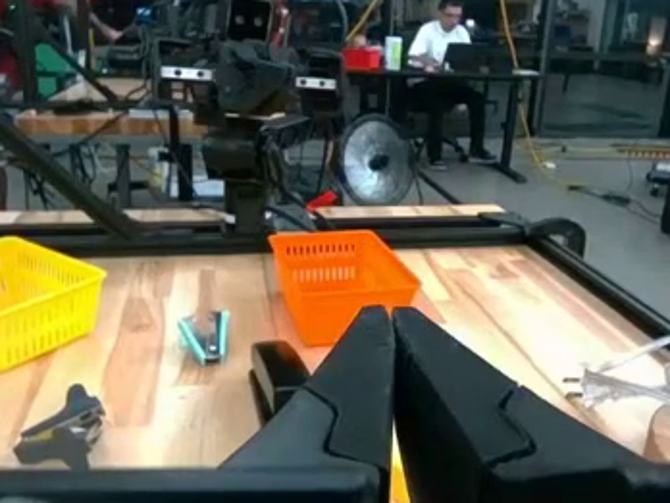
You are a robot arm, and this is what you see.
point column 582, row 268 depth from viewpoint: 71.4 cm.
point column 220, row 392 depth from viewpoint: 48.2 cm.
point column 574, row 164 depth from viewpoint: 446.1 cm.
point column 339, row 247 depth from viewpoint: 66.8 cm.
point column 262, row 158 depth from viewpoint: 72.5 cm.
